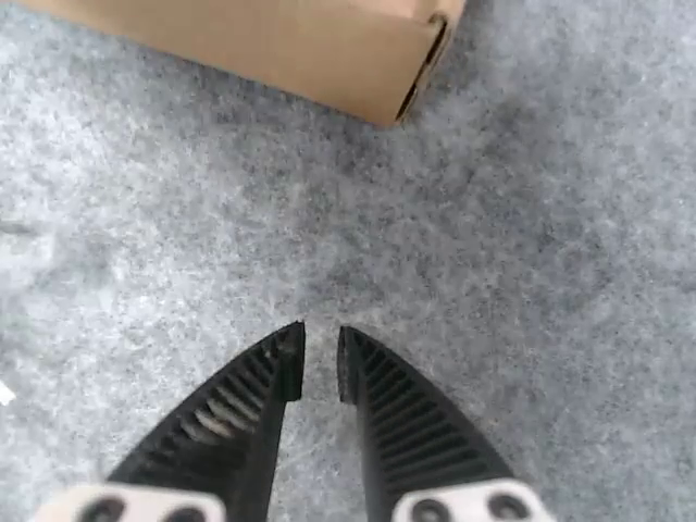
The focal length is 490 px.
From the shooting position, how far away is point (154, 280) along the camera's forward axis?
15.8 cm

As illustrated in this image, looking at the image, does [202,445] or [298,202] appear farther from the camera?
[298,202]

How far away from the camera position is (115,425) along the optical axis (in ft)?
0.498

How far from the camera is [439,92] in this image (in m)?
0.169

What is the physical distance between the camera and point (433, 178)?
0.166 metres

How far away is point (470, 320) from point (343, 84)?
3.33 inches

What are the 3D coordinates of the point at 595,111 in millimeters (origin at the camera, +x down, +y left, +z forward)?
(-53, -83, 173)

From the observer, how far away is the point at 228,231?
0.161 m

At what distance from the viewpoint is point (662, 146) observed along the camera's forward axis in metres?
0.174

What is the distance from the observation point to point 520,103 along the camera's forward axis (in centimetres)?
17.1

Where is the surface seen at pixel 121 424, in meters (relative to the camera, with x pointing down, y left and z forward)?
(0.050, 0.073, 0.152)

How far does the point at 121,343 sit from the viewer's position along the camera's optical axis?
0.155 m

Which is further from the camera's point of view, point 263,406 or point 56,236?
point 56,236

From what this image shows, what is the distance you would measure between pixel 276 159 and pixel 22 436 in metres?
0.116

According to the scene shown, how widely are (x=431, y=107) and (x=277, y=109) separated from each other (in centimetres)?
5.2

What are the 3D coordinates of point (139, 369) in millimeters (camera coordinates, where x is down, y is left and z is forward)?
(34, 69, 154)

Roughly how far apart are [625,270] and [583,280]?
0.050ft

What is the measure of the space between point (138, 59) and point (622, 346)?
187mm

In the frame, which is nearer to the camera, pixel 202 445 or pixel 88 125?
pixel 202 445

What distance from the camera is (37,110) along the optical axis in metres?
0.159

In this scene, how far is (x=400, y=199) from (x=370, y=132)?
0.083 feet
